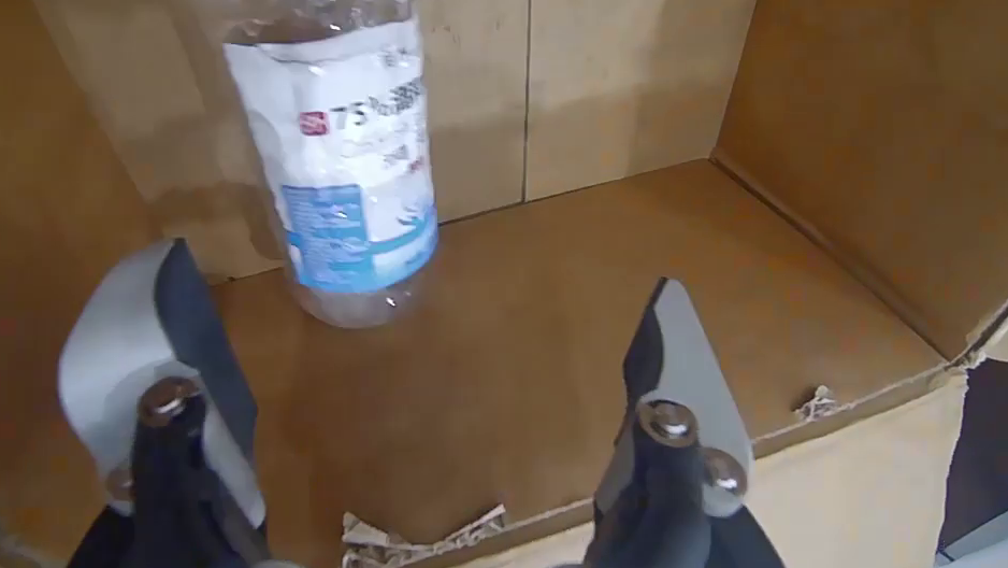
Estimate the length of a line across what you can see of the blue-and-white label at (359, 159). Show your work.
Real span ~ 5.5 cm
Endpoints: (265, 173), (428, 150)
Span in the image = sqrt((428 - 265)**2 + (173 - 150)**2) = 165 px
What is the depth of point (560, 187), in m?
0.27
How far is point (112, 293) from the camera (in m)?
0.10
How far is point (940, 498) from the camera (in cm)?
19.6
